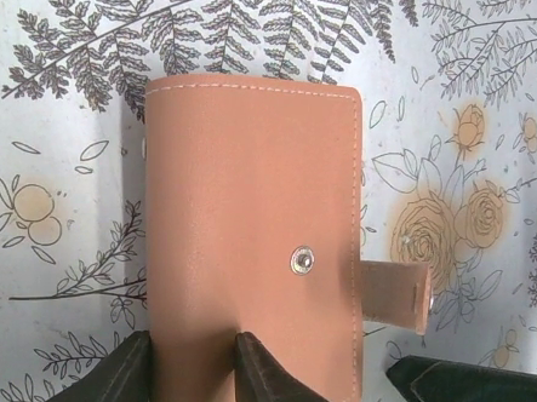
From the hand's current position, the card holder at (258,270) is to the right.
